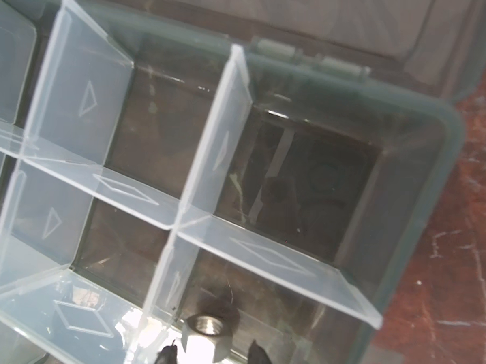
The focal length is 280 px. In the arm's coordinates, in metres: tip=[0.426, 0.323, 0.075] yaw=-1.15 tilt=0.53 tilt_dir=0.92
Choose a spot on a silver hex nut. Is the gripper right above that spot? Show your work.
Silver hex nut: pixel (205, 333)
Spot straight below the gripper: (235, 299)
Gap right in the image ≈ -0.012 m
Gap up in the image ≈ -0.013 m
Image right, in the arm's axes = (cos(yaw), sin(yaw)) = (cos(-1.15), sin(-1.15)) = (0.408, -0.913)
Image up, in the arm's axes = (-sin(yaw), cos(yaw)) = (0.913, 0.408)
Move = gap right × image right + gap up × image up = -0.012 × (0.408, -0.913) + (-0.013) × (0.913, 0.408) = (-0.017, 0.006) m
New position = tip + move = (0.426, 0.323) + (-0.017, 0.006) = (0.409, 0.329) m
Distance to move = √((-0.017)² + 0.006²) = 0.018 m
Lined up (within 0.02 m)? 0.018 < 0.02, so yes
